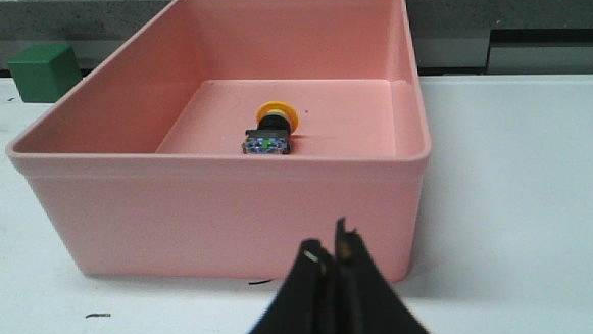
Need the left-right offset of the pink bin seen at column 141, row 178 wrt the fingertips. left: 105 mm
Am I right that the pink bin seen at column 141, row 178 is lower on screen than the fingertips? no
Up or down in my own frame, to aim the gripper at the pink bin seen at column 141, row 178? down
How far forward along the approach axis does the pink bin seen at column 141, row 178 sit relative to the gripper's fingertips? 154 mm
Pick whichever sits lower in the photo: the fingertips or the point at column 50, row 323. the point at column 50, row 323
